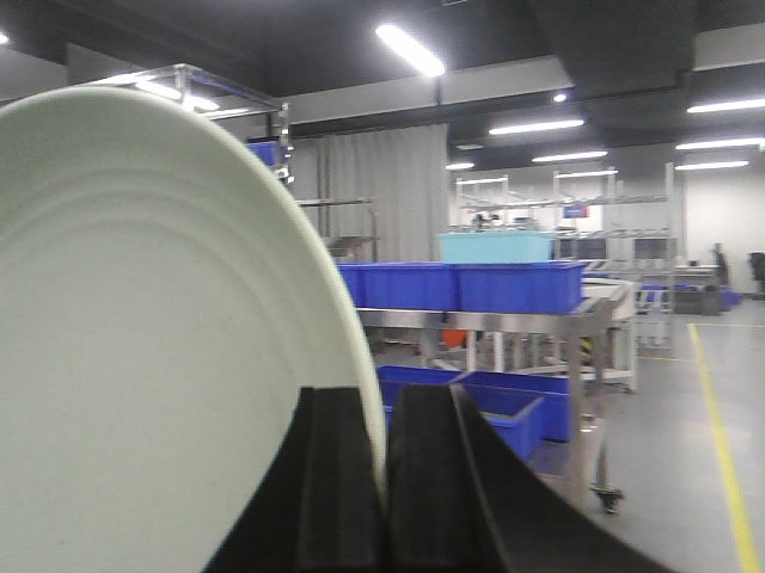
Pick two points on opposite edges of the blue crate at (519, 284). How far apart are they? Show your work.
Actual size: about 13.5 cm
Endpoints: (519, 264), (519, 312)
Size in pixels = 312 - 264 = 48 px
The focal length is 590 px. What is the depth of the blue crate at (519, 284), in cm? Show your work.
Distance = focal length * actual size / size in pixels = 590 * 13.5 / 48 = 165.9 cm
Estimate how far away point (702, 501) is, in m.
2.150
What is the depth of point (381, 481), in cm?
9.1
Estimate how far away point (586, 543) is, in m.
0.071
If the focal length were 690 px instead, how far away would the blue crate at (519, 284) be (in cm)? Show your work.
Distance = focal length * actual size / size in pixels = 690 * 13.5 / 48 = 194.1 cm
